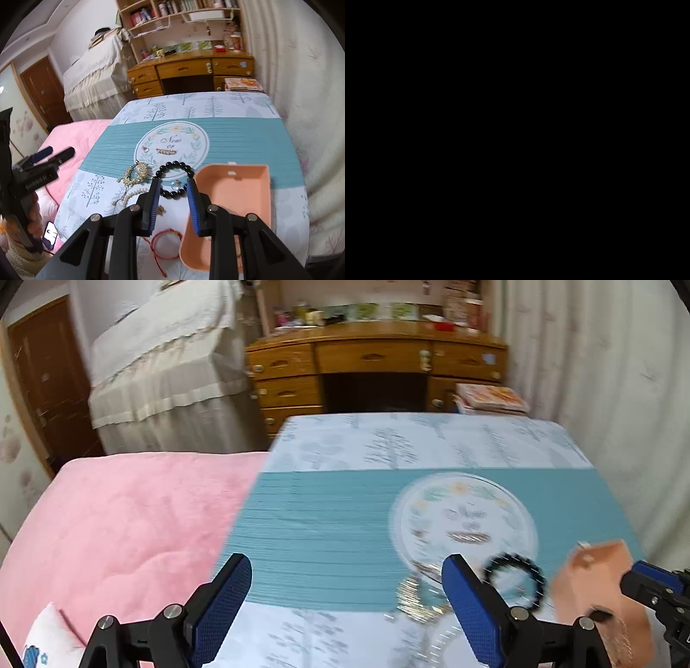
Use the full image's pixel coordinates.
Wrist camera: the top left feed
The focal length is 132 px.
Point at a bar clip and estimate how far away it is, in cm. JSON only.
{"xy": [166, 151], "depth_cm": 33.8}
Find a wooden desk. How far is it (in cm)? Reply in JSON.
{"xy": [189, 69], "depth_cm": 96.3}
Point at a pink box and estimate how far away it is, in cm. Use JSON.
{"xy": [237, 187], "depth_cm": 22.3}
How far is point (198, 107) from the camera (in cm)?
44.0
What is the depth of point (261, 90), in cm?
64.7
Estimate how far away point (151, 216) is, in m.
0.074
